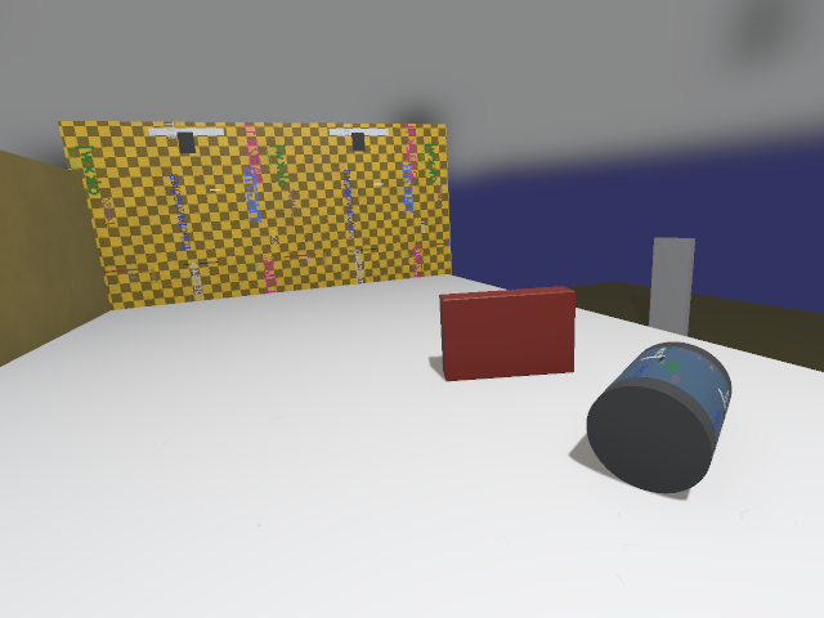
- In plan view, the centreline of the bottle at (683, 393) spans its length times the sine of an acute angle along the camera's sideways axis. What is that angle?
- ~42 deg
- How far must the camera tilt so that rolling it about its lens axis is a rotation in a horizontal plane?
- ~78 deg
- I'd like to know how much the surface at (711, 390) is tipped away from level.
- ~53 deg
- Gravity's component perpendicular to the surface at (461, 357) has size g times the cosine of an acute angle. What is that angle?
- ~90 deg
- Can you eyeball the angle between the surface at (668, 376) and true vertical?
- ~79 deg
